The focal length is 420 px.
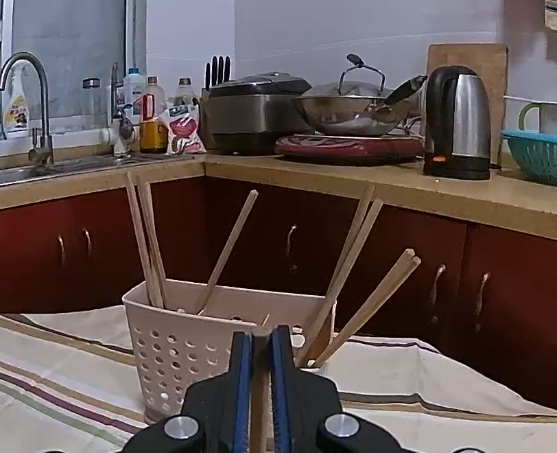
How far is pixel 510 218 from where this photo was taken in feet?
1.845

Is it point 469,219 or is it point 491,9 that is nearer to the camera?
point 469,219

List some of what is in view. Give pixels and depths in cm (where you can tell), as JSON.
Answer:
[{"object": "pale pink perforated utensil basket", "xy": [182, 354], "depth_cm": 34.7}, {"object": "L-shaped counter", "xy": [532, 196]}]

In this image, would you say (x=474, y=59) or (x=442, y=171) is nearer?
(x=442, y=171)

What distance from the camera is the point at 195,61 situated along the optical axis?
1.661 metres

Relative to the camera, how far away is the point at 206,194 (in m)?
1.122

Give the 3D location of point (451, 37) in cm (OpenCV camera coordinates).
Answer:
(52.0, -56.7, 109.7)

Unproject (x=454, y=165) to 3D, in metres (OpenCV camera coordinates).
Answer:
(0.348, -0.121, 0.778)

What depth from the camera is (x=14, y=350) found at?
499 mm

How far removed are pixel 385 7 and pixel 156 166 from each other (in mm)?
902

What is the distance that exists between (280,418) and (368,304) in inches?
8.36

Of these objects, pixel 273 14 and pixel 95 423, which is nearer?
pixel 95 423

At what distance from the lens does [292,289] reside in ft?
3.116

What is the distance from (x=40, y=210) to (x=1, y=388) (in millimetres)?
492

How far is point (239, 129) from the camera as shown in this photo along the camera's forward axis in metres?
1.184

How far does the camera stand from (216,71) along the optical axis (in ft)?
4.582

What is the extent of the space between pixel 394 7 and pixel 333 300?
1.202m

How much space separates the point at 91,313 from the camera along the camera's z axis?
668 millimetres
